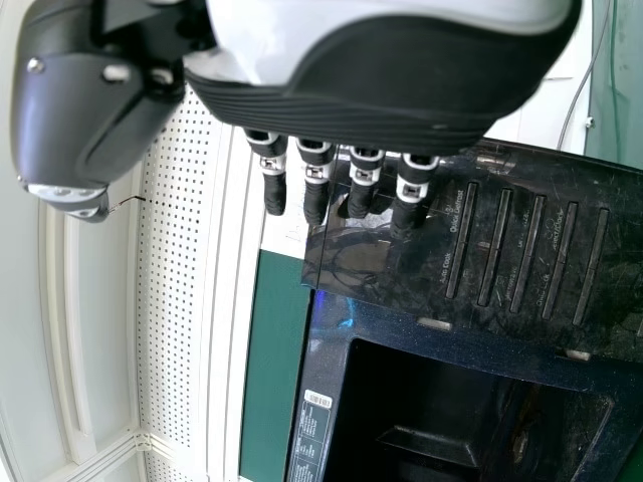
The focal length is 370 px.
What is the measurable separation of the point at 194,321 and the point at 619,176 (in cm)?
76.8

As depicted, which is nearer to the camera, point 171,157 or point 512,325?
point 512,325

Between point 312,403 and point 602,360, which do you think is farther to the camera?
point 312,403

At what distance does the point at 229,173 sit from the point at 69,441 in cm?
68.2

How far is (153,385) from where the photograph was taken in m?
0.785

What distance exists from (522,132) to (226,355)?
26.68 inches

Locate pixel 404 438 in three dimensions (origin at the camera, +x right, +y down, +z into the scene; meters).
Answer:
(0.081, 0.297, 0.499)

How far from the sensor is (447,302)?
0.187 m

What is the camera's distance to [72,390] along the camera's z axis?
604 millimetres

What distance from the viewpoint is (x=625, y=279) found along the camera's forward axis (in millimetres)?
156

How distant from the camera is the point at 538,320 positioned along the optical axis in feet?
0.564

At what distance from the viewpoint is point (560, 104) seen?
0.466 metres

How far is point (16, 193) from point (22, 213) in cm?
3.7

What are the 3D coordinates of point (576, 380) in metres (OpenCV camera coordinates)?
(0.135, 0.087, 0.190)

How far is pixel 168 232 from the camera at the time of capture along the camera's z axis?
733 millimetres

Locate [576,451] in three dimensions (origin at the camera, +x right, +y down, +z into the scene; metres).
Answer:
(0.160, 0.152, 0.209)

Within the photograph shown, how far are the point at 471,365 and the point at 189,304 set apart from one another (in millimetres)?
666

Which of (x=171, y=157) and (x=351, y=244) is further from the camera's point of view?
(x=171, y=157)

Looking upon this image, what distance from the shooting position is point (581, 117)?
460 mm

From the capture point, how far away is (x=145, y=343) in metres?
0.777

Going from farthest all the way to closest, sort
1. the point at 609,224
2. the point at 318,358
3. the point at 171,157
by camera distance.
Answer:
1. the point at 171,157
2. the point at 318,358
3. the point at 609,224

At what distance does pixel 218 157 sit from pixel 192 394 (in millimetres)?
521

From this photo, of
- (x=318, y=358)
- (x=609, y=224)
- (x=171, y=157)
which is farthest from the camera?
(x=171, y=157)
